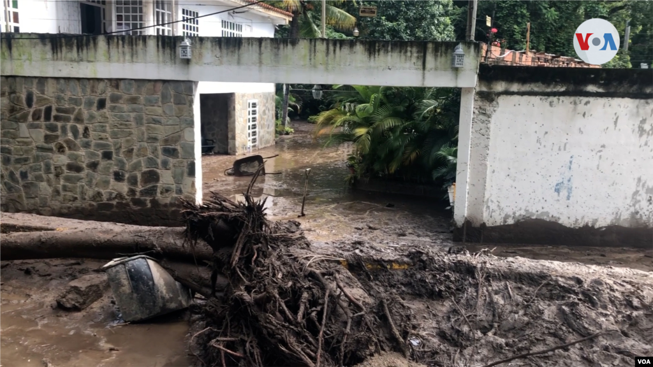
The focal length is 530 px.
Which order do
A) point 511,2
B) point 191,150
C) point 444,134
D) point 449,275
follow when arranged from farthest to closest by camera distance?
1. point 511,2
2. point 444,134
3. point 191,150
4. point 449,275

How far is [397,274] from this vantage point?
617cm

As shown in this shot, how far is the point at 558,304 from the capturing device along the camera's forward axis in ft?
18.3

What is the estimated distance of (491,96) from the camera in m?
8.46

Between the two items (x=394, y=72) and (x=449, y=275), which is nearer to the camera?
(x=449, y=275)

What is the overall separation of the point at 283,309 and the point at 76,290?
335 centimetres

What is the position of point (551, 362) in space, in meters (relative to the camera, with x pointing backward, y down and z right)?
(-5.10, 1.73, 2.18)

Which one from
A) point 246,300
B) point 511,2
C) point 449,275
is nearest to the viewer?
point 246,300

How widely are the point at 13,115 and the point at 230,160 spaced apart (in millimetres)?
7242

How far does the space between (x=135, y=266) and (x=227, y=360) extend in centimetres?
196

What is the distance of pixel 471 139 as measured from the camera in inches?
338

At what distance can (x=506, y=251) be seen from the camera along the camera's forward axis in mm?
8398

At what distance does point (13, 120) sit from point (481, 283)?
8276mm

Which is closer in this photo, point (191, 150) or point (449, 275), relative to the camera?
point (449, 275)

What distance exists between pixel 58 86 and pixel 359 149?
6.68m

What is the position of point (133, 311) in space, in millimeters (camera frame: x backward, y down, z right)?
(-6375, 1543, -2327)

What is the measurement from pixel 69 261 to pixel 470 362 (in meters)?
5.96

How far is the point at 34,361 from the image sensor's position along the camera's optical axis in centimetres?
569

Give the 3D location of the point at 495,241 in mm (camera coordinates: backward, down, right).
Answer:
(-8812, 963, 2824)

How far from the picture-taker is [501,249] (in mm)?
8539

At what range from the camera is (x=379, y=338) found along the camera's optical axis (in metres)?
5.36

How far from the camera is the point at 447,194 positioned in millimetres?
10711

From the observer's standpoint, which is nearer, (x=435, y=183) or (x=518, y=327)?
(x=518, y=327)
